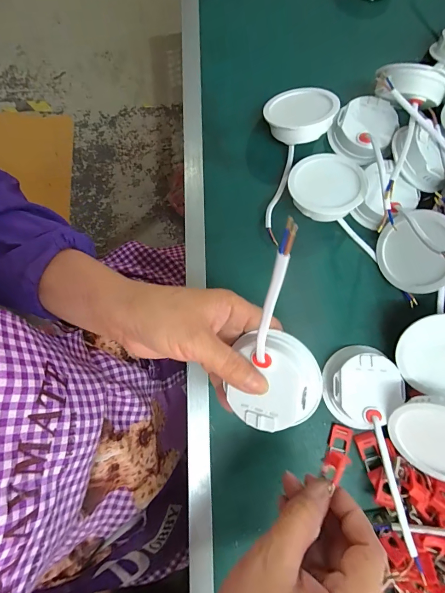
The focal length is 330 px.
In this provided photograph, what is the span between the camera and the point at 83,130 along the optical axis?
1.219m

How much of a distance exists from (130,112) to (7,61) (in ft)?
1.758

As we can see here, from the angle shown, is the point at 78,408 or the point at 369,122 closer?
the point at 78,408

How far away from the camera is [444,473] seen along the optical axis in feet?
0.893

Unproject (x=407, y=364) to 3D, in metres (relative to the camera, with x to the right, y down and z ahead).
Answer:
(0.161, 0.059, 0.292)

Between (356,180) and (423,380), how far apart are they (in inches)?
7.48

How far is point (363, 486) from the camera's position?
0.990ft

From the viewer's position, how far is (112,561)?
36.1 centimetres

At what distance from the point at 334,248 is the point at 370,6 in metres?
0.321

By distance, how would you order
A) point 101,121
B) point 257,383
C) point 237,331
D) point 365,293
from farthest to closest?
1. point 101,121
2. point 365,293
3. point 237,331
4. point 257,383

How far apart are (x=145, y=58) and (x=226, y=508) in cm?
150.2

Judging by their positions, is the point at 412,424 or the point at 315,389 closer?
the point at 315,389

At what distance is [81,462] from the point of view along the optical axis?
0.236 meters

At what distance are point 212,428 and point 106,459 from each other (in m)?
0.100

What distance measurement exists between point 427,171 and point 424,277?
0.328ft

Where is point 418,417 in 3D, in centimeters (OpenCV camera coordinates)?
(15.3, 9.4, 26.3)

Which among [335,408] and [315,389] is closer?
[315,389]

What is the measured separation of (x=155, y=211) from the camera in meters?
1.165

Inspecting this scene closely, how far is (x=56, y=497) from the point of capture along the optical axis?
0.217m

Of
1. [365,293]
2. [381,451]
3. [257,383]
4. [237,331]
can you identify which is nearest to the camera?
[257,383]

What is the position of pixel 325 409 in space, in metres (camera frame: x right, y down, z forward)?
(0.094, 0.103, 0.308)

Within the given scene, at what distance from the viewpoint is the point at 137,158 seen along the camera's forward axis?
1196 millimetres

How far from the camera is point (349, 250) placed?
1.085ft
